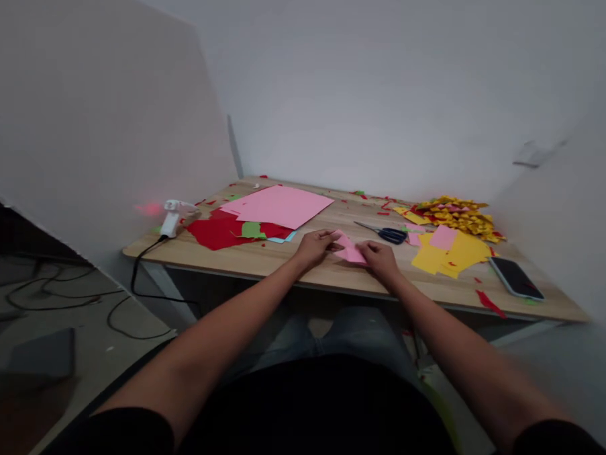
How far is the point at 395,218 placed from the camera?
693 mm

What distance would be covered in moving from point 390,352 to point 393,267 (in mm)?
220

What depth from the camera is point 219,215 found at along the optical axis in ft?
2.010

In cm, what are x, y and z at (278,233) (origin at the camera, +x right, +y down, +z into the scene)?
(-5.8, 2.0, 55.0)

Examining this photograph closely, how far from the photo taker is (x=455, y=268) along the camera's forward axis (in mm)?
481

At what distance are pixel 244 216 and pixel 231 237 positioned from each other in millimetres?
109

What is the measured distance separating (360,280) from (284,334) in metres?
0.204

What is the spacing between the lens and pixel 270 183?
32.92 inches

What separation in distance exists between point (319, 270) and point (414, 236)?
34.8cm

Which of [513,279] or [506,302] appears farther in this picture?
[513,279]

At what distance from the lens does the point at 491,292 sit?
16.41 inches

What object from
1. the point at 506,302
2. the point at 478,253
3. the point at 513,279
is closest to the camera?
the point at 506,302

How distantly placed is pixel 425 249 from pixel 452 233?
0.505 ft

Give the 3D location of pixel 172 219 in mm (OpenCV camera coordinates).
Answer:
(-280, -24, 507)

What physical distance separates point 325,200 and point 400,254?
1.196 feet

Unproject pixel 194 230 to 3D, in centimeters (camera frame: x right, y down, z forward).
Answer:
(-25.6, 0.8, 55.3)

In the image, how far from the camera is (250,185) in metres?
0.806

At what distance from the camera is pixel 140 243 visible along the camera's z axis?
1.583ft

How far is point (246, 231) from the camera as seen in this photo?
0.548 meters

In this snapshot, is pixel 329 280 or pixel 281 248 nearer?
pixel 329 280

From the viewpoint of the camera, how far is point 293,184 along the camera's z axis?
856mm

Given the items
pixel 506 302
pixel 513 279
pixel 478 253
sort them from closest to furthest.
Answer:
pixel 506 302, pixel 513 279, pixel 478 253
